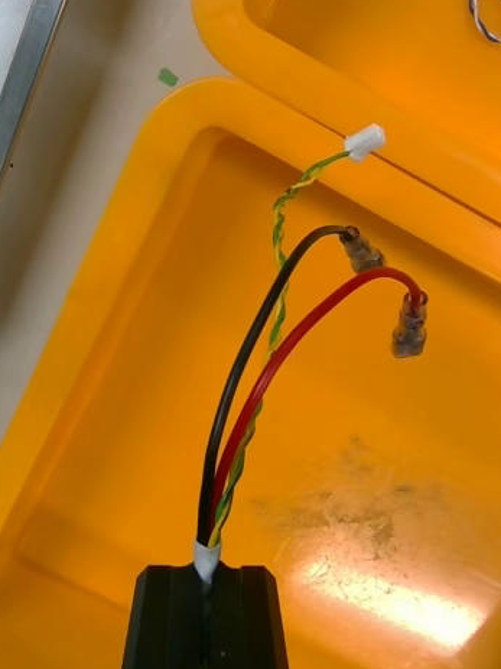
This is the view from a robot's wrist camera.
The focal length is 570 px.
<question>Quick one: depth of the surface at <419, 624>?
A. 327 mm
B. 551 mm</question>
<answer>A.</answer>
<question>How far into the scene is the surface at <58, 390>, counting from the camera?
A. 213 mm
B. 322 mm</question>
<answer>A.</answer>
<question>What distance is the surface at <270, 101> from the camera at?
A. 296 mm
B. 172 mm</question>
<answer>B.</answer>
<question>How do the surface at <201, 120> and the surface at <84, 373> compare, which is closer to the camera?
A. the surface at <84, 373>
B. the surface at <201, 120></question>
<answer>B.</answer>
<question>In this picture, how far from the camera is the surface at <439, 632>?
A. 328 mm
B. 55 mm
C. 100 mm
D. 181 mm</question>
<answer>A.</answer>
<question>I'd like the distance from the camera to the surface at <361, 402>.
A. 61 mm
B. 600 mm
C. 279 mm
D. 130 mm</question>
<answer>C.</answer>
